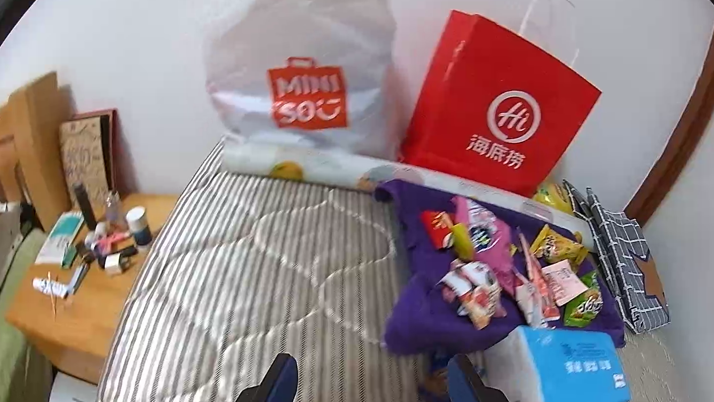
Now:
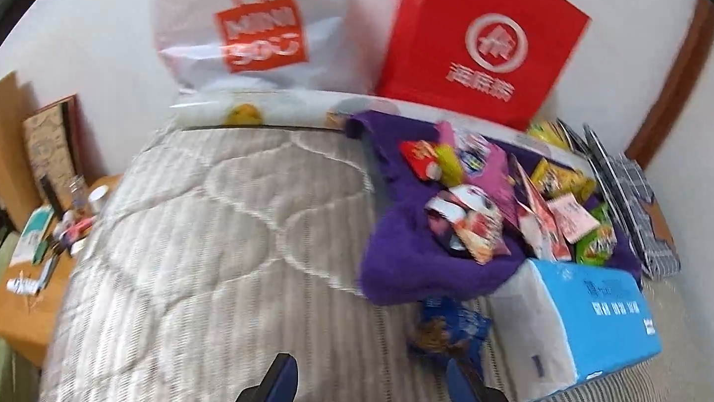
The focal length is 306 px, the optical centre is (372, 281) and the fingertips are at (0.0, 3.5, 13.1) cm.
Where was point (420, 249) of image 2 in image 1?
[433, 310]
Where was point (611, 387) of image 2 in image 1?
out of view
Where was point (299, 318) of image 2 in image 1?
[335, 362]
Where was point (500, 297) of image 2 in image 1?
[492, 354]
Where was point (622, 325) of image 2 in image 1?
[592, 379]
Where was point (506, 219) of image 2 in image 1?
[505, 289]
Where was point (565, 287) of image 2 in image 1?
[544, 350]
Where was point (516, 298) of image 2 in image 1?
[505, 356]
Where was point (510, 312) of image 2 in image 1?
[499, 366]
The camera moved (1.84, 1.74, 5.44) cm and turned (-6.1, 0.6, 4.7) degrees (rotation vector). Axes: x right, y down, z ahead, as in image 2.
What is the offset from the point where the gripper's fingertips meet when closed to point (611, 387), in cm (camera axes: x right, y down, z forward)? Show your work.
Same point in image 1: out of view, so can't triangulate
Depth by eye ≈ 20.2 cm
Right of the camera ≈ 21.9 cm
Down from the camera ≈ 9.7 cm
From the fingertips = (right, down, depth) - fingertips = (21.9, 9.7, 20.2) - (0.0, 3.5, 13.1) = (21.9, 6.2, 7.1) cm
Between the fingers? no
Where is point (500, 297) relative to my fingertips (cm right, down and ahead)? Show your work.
Same point in image 1: (492, 354)
Lens distortion: too large to triangulate
Depth by eye ≈ 21.5 cm
Right of the camera ≈ 9.6 cm
Down from the camera ≈ 1.2 cm
From the fingertips = (right, down, depth) - fingertips = (9.6, 1.2, 21.5) - (0.0, 3.5, 13.1) = (9.6, -2.3, 8.4) cm
Between the fingers? no
